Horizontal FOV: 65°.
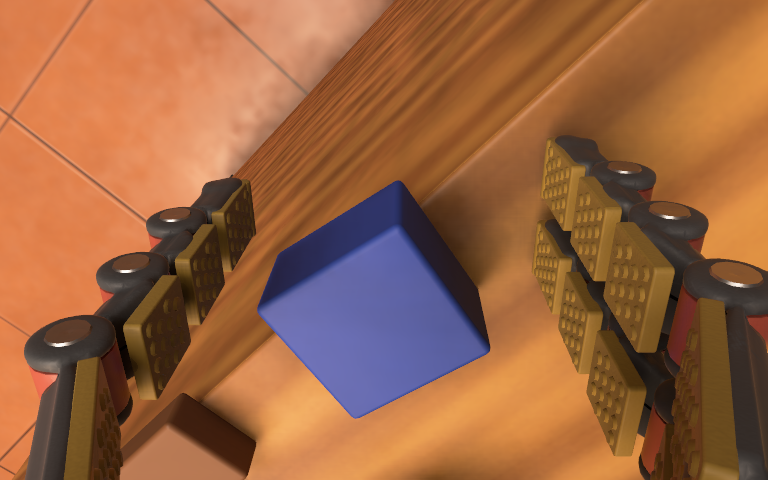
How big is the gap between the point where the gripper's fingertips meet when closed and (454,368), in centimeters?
4.3

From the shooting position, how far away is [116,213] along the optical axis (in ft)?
3.718

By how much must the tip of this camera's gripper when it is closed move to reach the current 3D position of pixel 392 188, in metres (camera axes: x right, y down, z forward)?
(0.000, -0.012, 0.007)

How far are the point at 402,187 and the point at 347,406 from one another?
0.067 m

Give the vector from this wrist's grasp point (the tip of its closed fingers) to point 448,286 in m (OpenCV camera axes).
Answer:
(0.015, 0.016, -0.007)

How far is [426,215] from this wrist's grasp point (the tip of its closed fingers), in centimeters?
2.1

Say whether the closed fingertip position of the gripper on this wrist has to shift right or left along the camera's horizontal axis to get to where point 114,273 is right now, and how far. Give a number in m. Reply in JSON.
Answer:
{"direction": "left", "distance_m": 0.060}

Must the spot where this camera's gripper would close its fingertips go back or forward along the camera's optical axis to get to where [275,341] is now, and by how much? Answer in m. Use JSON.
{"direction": "forward", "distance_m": 0.041}

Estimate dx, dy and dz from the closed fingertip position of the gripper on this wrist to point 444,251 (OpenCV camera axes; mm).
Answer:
(15, 7, 11)

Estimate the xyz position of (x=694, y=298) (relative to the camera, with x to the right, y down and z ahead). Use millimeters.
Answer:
(51, 10, 98)

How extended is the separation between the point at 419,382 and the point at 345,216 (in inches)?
2.11

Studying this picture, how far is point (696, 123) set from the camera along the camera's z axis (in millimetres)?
171

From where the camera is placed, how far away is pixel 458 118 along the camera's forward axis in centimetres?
21.5

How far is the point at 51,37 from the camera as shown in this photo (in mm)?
991

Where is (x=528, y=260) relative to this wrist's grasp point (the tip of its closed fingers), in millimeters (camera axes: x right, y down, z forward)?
(44, 10, 24)

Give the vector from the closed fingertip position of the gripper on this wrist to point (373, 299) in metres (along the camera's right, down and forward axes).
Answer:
(-0.006, 0.019, -0.008)

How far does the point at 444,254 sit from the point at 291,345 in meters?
0.052

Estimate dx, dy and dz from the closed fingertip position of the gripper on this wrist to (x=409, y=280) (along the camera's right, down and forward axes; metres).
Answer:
(0.004, 0.014, -0.011)

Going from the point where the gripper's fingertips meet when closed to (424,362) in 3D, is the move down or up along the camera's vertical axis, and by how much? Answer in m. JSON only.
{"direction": "down", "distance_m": 0.038}

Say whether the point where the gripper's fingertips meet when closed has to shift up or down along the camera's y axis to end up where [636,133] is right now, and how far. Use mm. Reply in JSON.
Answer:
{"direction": "up", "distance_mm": 28}
